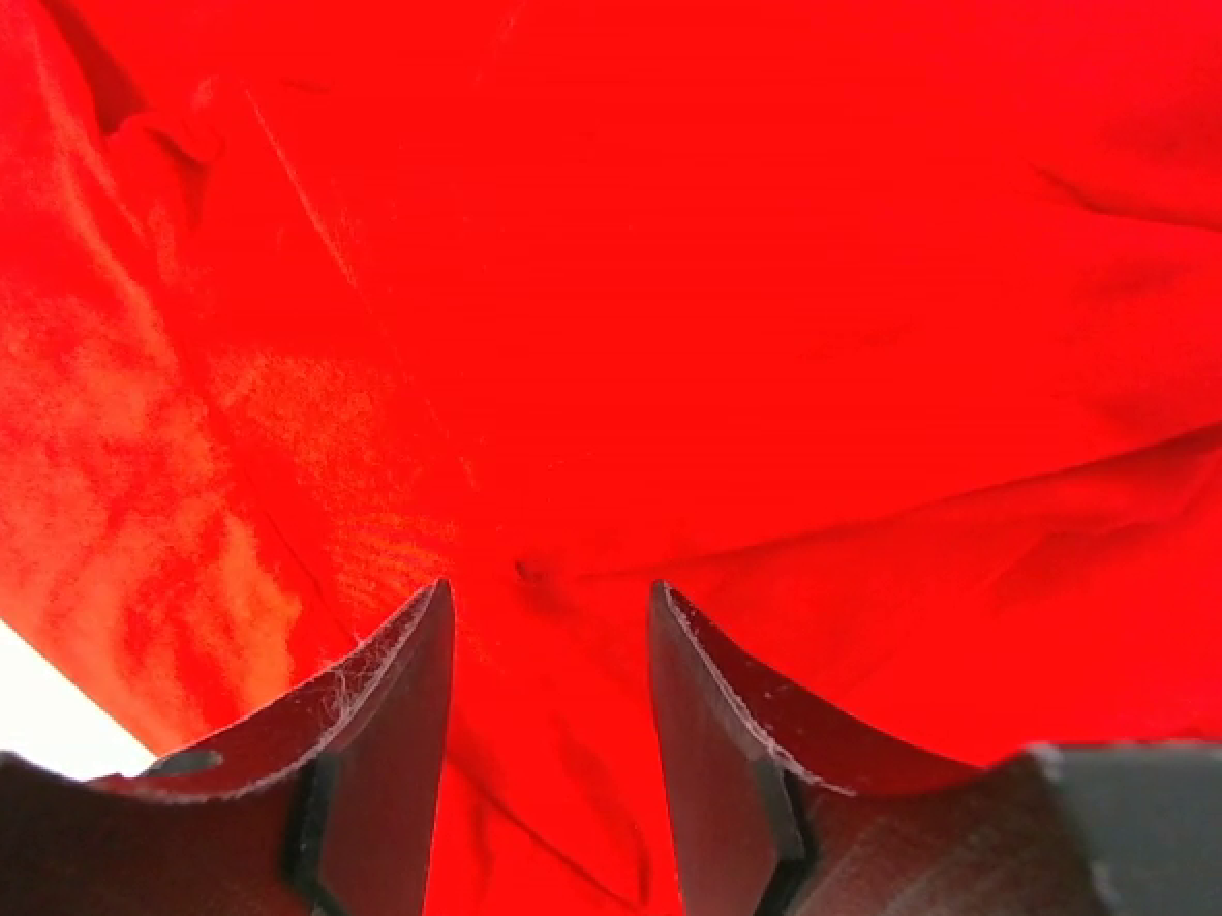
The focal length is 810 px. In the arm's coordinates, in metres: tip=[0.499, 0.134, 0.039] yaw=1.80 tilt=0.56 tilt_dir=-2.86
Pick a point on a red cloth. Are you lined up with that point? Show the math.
Red cloth: pixel (807, 315)
Spot straight below the gripper: (551, 574)
Gap right in the picture ≈ 0.047 m
Gap up in the picture ≈ 0.052 m
Picture right, in the arm's axes = (cos(yaw), sin(yaw)) = (cos(1.80), sin(1.80)) = (-0.227, 0.974)
Picture up, in the arm's axes = (-sin(yaw), cos(yaw)) = (-0.974, -0.227)
Move = gap right × picture right + gap up × picture up = 0.047 × (-0.227, 0.974) + 0.052 × (-0.974, -0.227) = (-0.061, 0.034) m
Target = tip + move = (0.499, 0.134) + (-0.061, 0.034) = (0.438, 0.168) m
Distance to move = √((-0.061)² + 0.034²) = 0.070 m
Lined up (within 0.02 m)? 0.070 ≥ 0.02, so no
